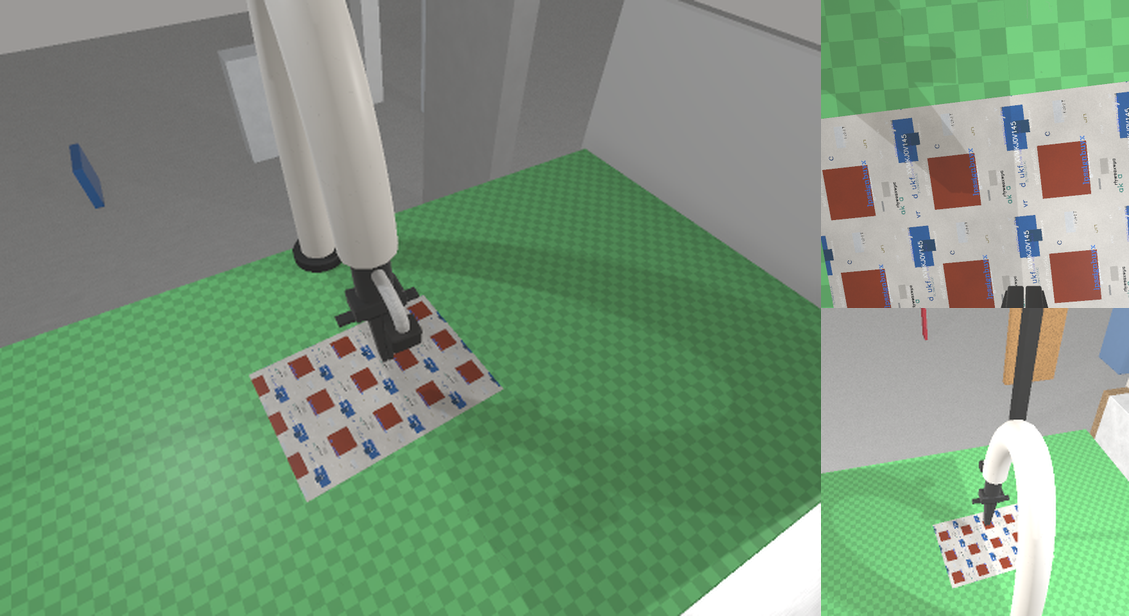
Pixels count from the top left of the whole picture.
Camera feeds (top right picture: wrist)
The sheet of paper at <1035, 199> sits 7.7cm from the gripper's fingertips.
